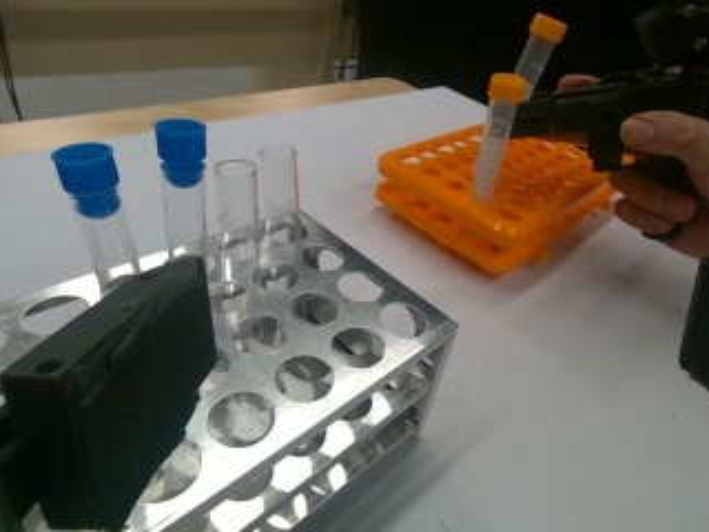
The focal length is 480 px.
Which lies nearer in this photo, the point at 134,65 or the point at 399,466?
the point at 399,466

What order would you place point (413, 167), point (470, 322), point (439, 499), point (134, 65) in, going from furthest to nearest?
point (134, 65)
point (413, 167)
point (470, 322)
point (439, 499)

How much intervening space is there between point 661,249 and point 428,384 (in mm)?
317

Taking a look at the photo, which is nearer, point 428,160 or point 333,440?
point 333,440

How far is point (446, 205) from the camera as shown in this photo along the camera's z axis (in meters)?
0.32

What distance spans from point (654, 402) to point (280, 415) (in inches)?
9.06

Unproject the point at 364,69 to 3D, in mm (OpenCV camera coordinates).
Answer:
(33, -615, 1510)

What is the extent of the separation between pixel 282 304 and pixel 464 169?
22.5 centimetres

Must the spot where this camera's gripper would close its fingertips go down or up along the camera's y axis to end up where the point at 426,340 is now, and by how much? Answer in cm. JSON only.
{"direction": "down", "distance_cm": 2.5}

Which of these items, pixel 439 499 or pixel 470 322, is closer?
pixel 439 499

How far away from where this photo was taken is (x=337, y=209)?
381 mm

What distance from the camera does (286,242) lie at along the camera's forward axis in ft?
0.70

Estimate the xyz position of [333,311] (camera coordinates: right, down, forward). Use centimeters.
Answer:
(-0.8, 1.8, 18.9)

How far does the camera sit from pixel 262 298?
0.18m

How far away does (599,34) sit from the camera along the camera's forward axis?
3.427ft

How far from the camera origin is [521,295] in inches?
12.82

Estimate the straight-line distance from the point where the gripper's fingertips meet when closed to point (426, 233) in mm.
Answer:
263

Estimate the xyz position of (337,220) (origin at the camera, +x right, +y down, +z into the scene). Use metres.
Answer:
(-0.012, -0.035, 0.370)

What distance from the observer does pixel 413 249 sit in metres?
0.35

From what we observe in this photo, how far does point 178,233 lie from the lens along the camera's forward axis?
7.14 inches

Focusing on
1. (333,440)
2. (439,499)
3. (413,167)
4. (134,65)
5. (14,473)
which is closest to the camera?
(14,473)

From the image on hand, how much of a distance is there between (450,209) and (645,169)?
0.417ft

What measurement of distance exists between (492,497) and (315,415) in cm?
11.3

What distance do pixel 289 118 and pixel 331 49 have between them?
1502mm

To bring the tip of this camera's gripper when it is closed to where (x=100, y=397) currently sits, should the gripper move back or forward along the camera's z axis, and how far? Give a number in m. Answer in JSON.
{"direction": "back", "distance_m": 0.049}

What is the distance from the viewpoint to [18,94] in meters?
1.44

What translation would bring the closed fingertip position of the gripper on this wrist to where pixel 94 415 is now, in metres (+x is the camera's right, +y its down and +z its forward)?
(-0.051, 0.016, -0.050)
